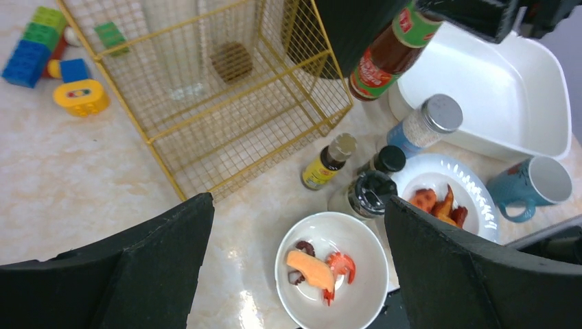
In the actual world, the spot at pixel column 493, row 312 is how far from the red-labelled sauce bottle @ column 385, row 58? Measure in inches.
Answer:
Approx. 11.4 inches
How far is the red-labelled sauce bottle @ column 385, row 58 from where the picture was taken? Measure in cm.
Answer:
Approx. 31.2 centimetres
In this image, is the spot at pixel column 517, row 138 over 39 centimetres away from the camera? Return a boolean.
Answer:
True
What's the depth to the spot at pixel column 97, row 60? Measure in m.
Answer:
Approx. 0.272 metres
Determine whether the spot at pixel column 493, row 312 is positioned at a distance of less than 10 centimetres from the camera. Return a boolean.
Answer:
True
